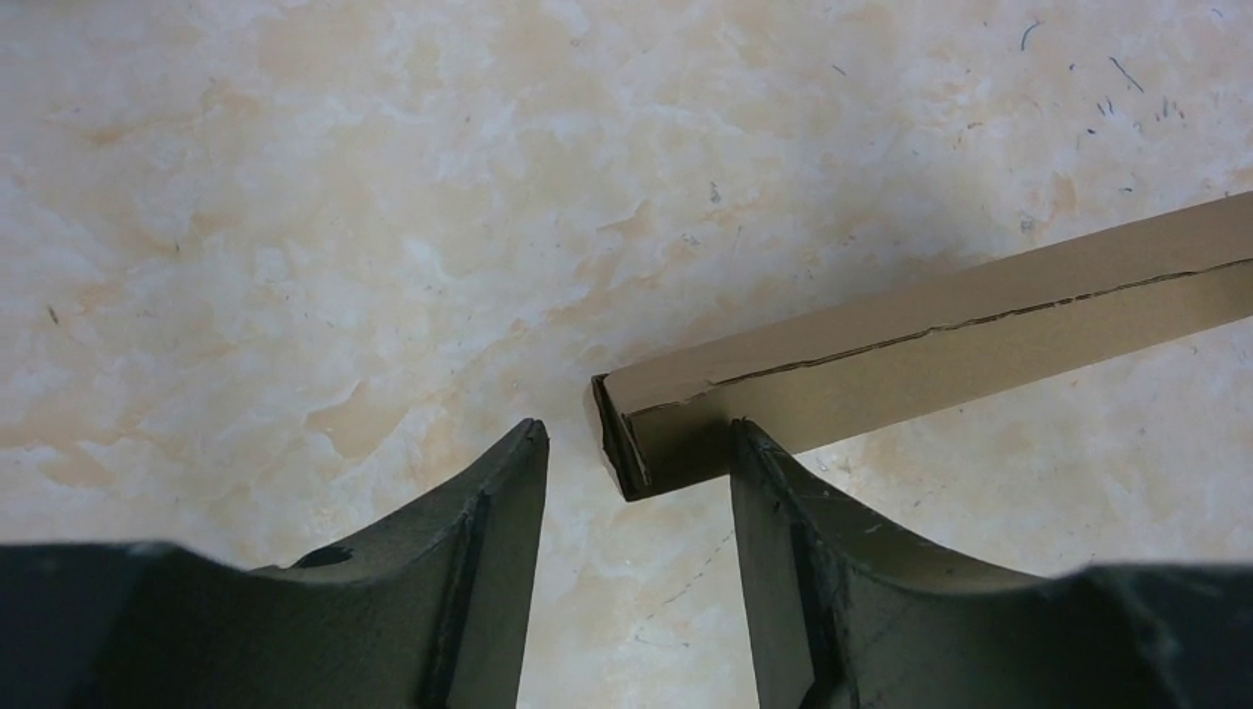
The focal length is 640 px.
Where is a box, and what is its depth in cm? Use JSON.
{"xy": [890, 358], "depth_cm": 15.3}
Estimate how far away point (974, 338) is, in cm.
15.7
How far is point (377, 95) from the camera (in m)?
0.291
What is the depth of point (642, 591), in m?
0.271
